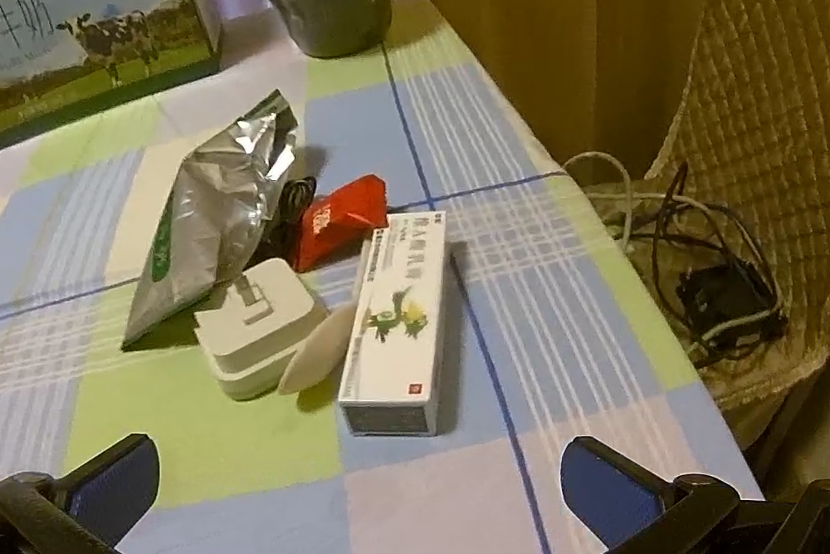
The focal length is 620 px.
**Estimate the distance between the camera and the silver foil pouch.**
38.0 cm

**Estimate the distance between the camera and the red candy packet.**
34.7 cm

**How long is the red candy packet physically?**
5.9 cm

